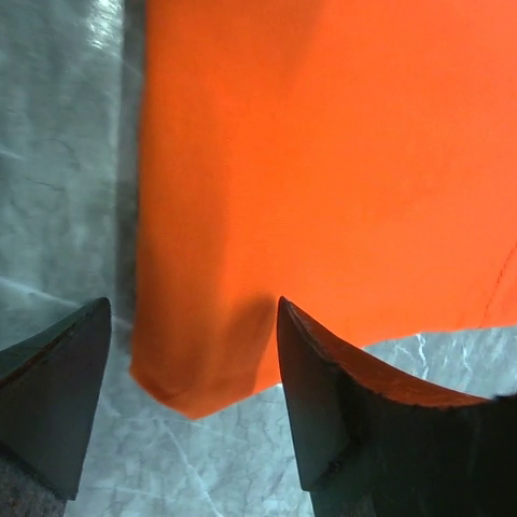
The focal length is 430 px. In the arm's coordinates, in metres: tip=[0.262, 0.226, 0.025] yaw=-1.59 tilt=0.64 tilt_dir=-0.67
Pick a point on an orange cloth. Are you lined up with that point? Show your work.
Orange cloth: at (343, 150)
Going straight down, the gripper lands at: (187, 303)
Error right in the picture ≈ 0.064 m
Error up in the picture ≈ 0.050 m
Picture right, in the arm's axes = (cos(yaw), sin(yaw)) = (cos(-1.59), sin(-1.59)) = (-0.019, -1.000)
Picture up, in the arm's axes = (-sin(yaw), cos(yaw)) = (1.000, -0.019)
Move = error right * picture right + error up * picture up = 0.064 * (-0.019, -1.000) + 0.050 * (1.000, -0.019) = (0.049, -0.065) m
Target = tip + move = (0.262, 0.226) + (0.049, -0.065) = (0.311, 0.161) m
Length of the move = sqrt(0.049^2 + (-0.065)^2) = 0.081 m
Lined up (within 0.02 m)? 0.081 >= 0.02, so no
